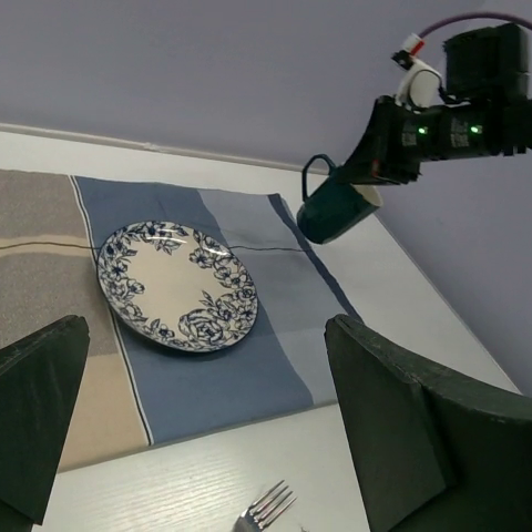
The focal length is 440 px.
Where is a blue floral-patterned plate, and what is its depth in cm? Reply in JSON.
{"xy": [172, 282], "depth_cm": 56.6}
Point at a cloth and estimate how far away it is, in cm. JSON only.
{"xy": [143, 398], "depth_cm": 44.2}
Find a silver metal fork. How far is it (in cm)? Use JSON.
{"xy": [270, 504], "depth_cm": 42.6}
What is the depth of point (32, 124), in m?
0.695
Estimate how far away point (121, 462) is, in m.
0.394
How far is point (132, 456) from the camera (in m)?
0.402
